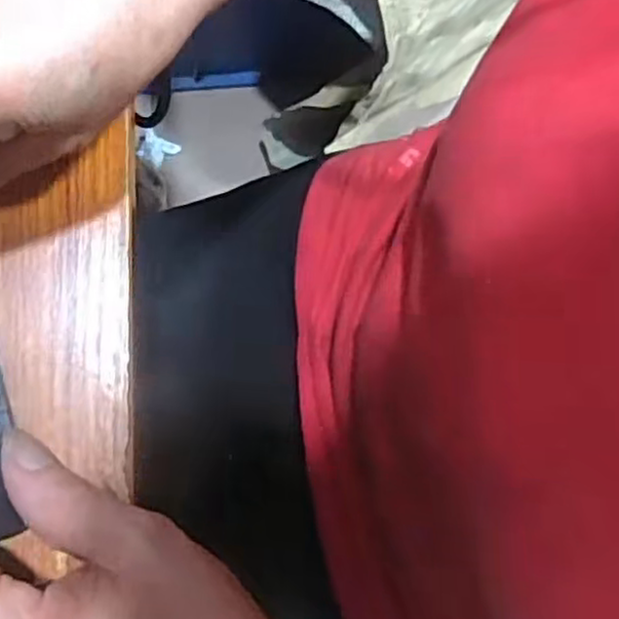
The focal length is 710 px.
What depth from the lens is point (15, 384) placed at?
9.92 inches

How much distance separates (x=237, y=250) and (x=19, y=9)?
0.939 feet

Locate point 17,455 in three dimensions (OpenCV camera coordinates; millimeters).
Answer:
(-98, 48, 230)

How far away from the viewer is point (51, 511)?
0.722 ft

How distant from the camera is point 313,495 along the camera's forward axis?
1.463 ft

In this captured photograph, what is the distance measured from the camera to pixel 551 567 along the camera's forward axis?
0.254m

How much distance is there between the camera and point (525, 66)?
0.252 metres

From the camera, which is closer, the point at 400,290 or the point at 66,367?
the point at 66,367

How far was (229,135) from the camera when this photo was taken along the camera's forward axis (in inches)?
33.70

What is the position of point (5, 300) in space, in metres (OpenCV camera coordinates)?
(-0.115, -0.003, 0.254)

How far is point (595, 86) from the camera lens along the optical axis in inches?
8.87

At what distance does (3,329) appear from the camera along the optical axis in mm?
252

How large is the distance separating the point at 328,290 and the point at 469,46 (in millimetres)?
483

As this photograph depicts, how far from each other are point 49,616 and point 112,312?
11.1 cm

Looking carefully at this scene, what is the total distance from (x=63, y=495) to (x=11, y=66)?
13.2 centimetres

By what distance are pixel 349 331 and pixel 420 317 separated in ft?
0.301

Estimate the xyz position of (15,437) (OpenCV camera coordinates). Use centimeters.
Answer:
(-10.1, 4.3, 23.4)

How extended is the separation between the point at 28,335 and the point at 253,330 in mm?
213

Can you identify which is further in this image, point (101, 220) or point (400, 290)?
point (400, 290)

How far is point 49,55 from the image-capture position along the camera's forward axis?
7.10 inches
